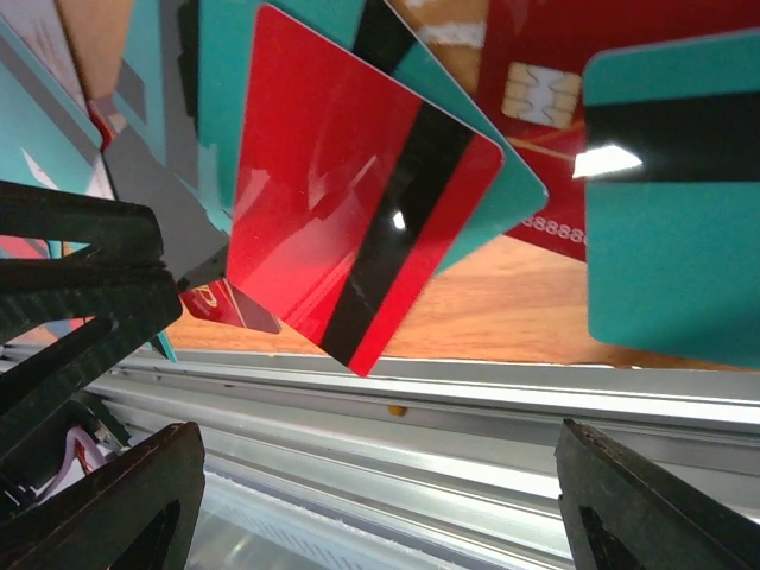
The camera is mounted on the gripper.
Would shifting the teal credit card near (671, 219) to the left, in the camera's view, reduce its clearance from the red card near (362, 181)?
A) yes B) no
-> A)
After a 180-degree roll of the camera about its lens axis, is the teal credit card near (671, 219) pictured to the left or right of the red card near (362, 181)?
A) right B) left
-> B)
